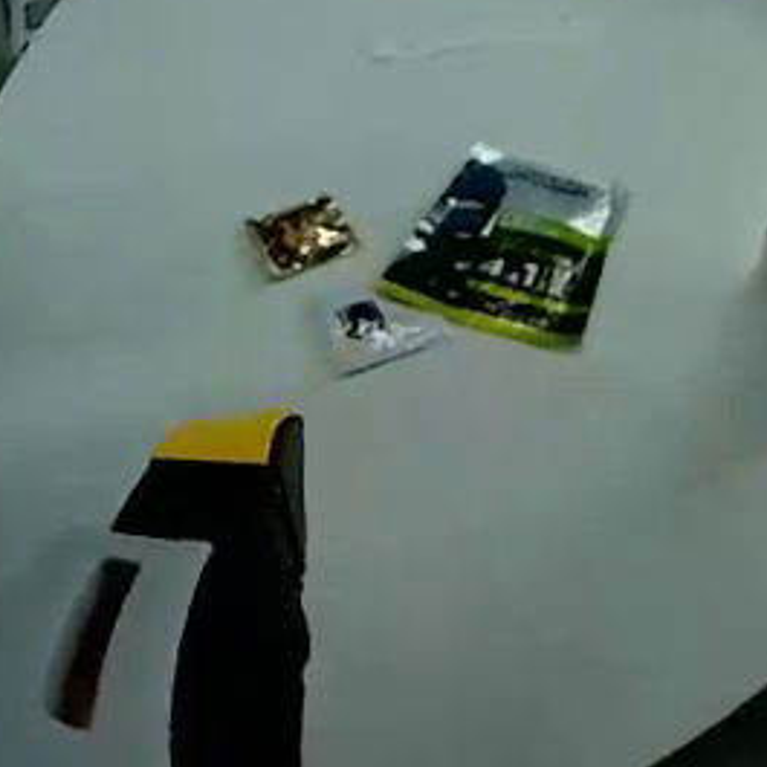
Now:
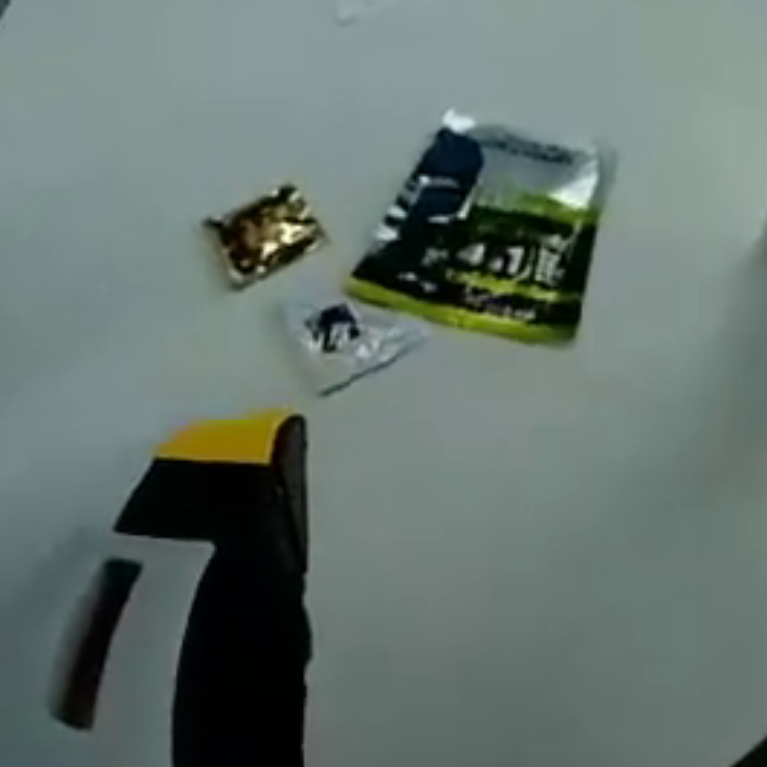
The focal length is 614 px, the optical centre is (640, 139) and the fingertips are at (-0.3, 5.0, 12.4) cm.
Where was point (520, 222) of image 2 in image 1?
[536, 243]
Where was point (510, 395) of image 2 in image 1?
[519, 395]
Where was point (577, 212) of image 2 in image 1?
[589, 239]
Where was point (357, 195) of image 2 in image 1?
[390, 210]
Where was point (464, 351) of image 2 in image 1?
[480, 350]
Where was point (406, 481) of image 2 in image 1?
[417, 458]
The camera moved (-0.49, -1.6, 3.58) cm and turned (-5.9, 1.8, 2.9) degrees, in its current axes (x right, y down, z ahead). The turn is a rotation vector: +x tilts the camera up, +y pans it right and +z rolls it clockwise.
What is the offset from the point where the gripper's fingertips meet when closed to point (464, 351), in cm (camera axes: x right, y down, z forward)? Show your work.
Match in image 1: (480, 350)
Lens distortion: large, but it has little effect on this depth
Corrected for the turn = (480, 350) rotated by (5.9, -1.8, -2.9) degrees = (473, 291)
Disparity in y = 291 - 351 = -60 px
Pixels from centre = 291 - 139 = 152 px
Depth = (focal length × move down - pixels from centre × move ahead) / disparity = (614 × (-1.6) - 152 × 3.58) / (-60) = (-982.4 - 544.16) / (-60) = -1526.56 / (-60) = 25.4 cm
Right of the camera ≈ -7.9 cm
Down from the camera ≈ 9.5 cm
Offset = (right, down, depth) - fingertips = (-7.9, 9.5, 25.4) - (-0.3, 5.0, 12.4) = (-7.6, 4.5, 13.0) cm
Would closing now pinch that exact spot? no
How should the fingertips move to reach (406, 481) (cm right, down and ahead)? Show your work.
Match in image 1: (417, 458)
Lens distortion: too large to triangulate
Depth by eye ≈ 20.4 cm
Right of the camera ≈ -9.3 cm
Down from the camera ≈ 13.6 cm
Offset = (right, down, depth) - fingertips = (-9.3, 13.6, 20.4) - (-0.3, 5.0, 12.4) = (-9.0, 8.6, 8.0) cm
Would closing now pinch that exact spot? no
